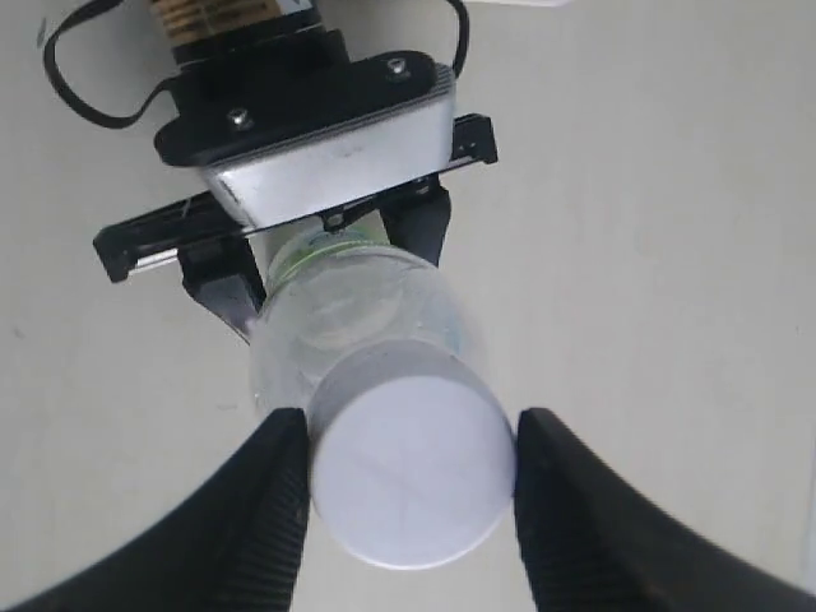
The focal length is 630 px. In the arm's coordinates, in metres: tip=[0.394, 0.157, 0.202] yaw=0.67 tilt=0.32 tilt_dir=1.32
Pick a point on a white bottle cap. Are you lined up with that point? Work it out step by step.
White bottle cap: pixel (408, 460)
Where the gripper would land: (295, 275)
Gap right in the picture ≈ -0.007 m (as if seen from straight overhead; perspective puts the point's pixel right of the landing spot)
Gap up in the picture ≈ 0.009 m (as if seen from straight overhead; perspective puts the point's pixel below the landing spot)
Picture right, in the arm's axes = (cos(yaw), sin(yaw)) = (cos(0.67), sin(0.67)) = (0.784, 0.621)
Picture up, in the arm's axes = (-sin(yaw), cos(yaw)) = (-0.621, 0.784)
Move = gap right × picture right + gap up × picture up = -0.007 × (0.784, 0.621) + 0.009 × (-0.621, 0.784) = (-0.011, 0.003) m
New position = tip + move = (0.394, 0.157) + (-0.011, 0.003) = (0.383, 0.160) m
Distance to move = √((-0.011)² + 0.003²) = 0.011 m
Lined up (within 0.02 m)? 0.011 < 0.02, so yes
